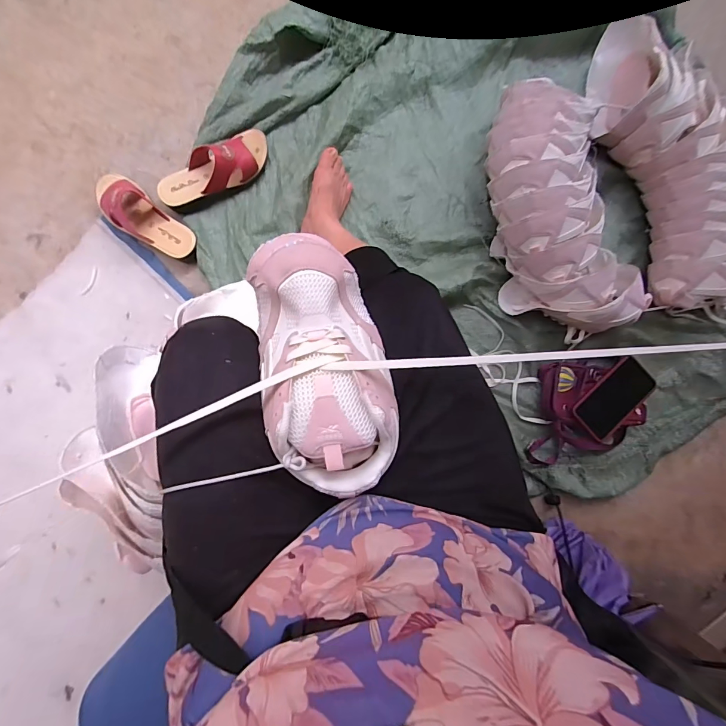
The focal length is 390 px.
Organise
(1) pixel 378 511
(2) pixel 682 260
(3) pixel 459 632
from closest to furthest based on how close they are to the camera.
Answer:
(3) pixel 459 632 < (1) pixel 378 511 < (2) pixel 682 260

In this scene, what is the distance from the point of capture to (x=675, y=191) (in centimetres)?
68.7

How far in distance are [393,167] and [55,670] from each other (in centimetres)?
113.0

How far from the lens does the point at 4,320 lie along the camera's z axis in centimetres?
73.7

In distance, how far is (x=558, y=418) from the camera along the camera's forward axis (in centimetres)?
71.8

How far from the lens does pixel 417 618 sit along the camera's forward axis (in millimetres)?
233

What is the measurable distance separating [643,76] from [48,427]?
4.160 feet

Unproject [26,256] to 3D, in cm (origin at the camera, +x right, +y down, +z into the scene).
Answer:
(-65.4, -20.7, 75.1)

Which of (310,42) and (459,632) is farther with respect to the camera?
(310,42)

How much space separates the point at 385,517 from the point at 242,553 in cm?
12.9

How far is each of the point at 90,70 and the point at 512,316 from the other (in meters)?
0.978

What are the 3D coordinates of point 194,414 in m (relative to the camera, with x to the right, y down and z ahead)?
(-0.139, 0.043, 0.319)

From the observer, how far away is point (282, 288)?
355 mm

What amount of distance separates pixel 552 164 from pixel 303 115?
0.484m

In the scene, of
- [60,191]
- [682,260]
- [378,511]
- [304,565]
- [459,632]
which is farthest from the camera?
[60,191]

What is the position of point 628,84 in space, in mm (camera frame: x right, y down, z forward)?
(491, -514, 712)

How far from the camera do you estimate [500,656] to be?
19.5 cm

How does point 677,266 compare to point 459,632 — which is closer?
point 459,632

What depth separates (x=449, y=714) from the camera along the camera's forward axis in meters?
0.174

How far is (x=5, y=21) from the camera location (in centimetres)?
77.9

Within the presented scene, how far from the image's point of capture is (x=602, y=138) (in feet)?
2.403

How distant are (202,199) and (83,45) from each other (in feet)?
1.367

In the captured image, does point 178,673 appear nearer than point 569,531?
Yes
